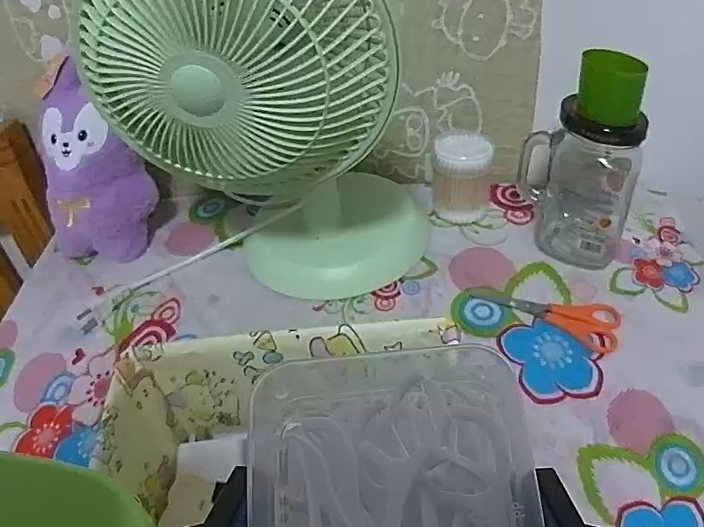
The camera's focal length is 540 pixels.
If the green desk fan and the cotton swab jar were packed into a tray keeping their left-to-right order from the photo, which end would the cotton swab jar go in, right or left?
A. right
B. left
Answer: A
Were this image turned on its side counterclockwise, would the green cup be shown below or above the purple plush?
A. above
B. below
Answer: A
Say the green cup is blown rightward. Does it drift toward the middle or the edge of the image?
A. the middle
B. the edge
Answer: B
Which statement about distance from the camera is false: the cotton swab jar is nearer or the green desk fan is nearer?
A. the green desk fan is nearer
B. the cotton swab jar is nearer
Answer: B
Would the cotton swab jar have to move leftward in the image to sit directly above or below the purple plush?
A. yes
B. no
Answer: A
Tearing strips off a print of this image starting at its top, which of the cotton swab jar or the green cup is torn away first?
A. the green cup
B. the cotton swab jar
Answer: A
